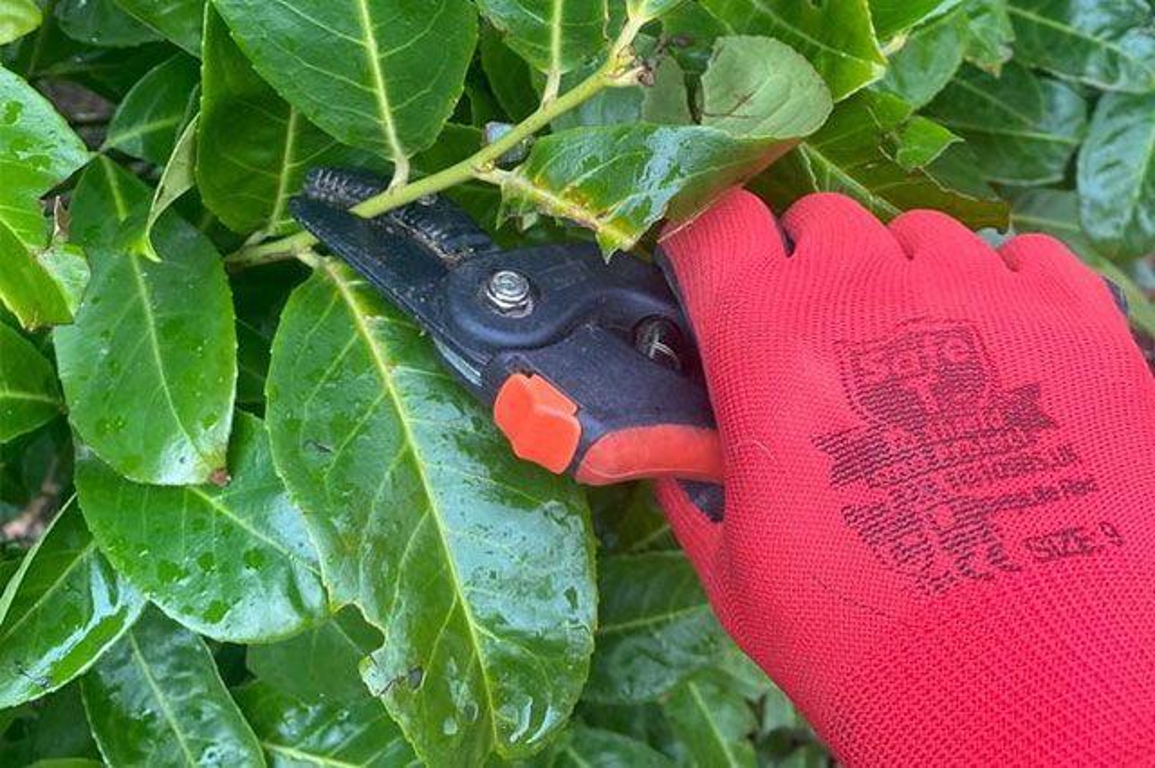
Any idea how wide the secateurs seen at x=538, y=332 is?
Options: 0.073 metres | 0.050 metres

0.050 metres

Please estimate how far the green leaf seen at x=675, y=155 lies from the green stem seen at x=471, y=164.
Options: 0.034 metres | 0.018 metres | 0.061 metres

0.061 metres

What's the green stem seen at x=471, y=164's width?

0.007 metres.

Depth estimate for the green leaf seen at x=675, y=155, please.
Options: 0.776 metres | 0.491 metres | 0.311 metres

0.491 metres

